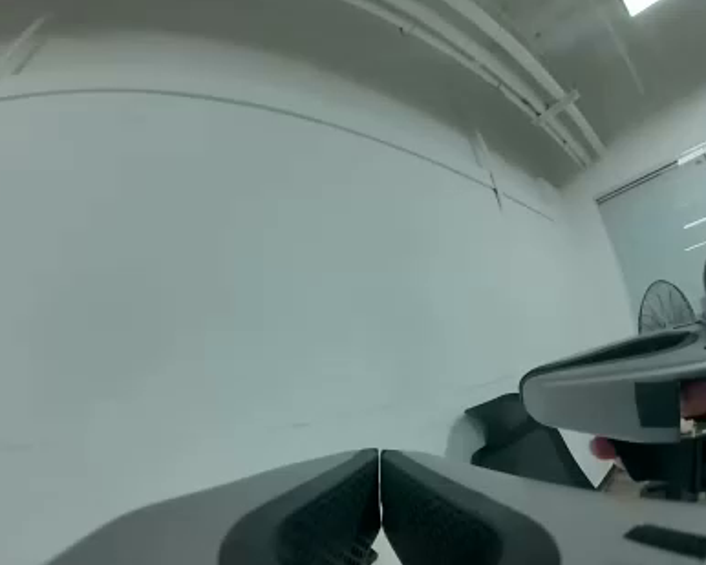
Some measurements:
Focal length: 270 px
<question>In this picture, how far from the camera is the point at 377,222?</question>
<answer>104.4cm</answer>
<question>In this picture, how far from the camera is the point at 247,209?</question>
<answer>82.8cm</answer>
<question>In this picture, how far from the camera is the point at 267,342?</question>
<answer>70.8cm</answer>
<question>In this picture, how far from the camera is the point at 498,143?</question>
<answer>201.3cm</answer>
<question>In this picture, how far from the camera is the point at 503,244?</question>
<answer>142.7cm</answer>
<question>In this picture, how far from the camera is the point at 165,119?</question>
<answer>80.9cm</answer>
